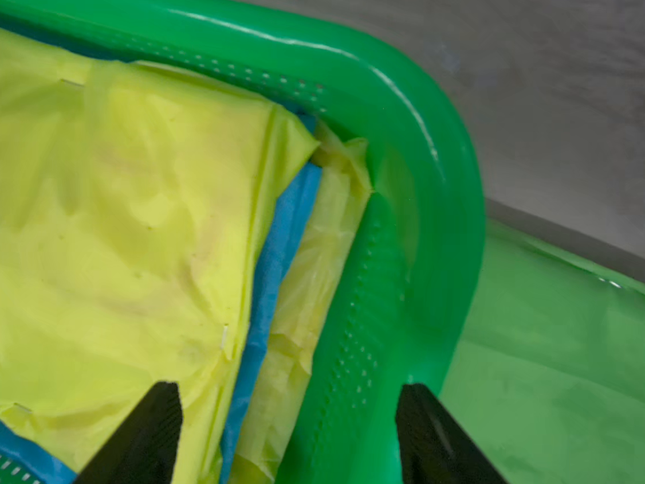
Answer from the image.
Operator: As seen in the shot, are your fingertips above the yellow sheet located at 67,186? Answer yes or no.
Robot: No.
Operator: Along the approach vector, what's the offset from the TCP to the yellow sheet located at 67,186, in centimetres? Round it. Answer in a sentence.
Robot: The yellow sheet located at 67,186 lies ahead of the gripper tips, along the gripper axis, by 9 cm.
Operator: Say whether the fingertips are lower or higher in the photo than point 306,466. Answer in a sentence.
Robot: The fingertips are higher in the photo.
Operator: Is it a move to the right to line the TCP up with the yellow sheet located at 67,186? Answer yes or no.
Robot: No
